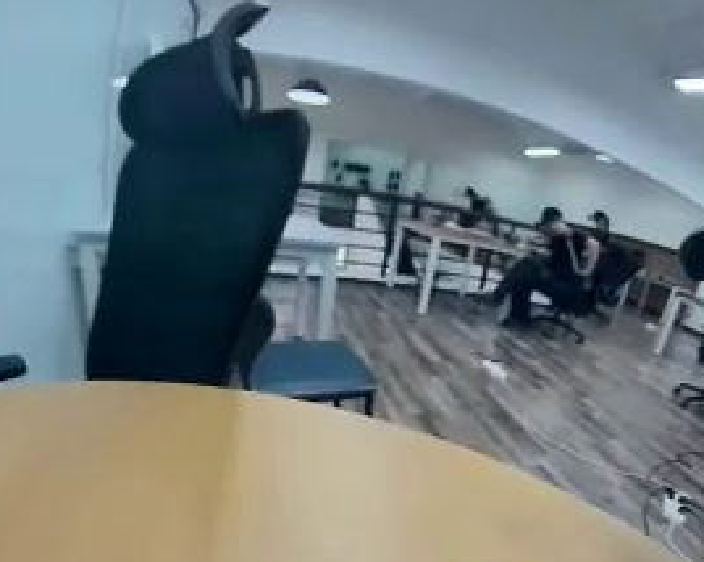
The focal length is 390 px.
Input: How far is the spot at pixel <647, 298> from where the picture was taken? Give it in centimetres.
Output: 421.2
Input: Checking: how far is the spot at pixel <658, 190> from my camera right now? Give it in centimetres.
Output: 422.1
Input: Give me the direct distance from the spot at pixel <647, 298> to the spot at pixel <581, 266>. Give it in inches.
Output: 84.9
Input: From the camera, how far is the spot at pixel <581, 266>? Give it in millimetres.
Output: 2984
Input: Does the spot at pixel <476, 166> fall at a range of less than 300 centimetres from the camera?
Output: No
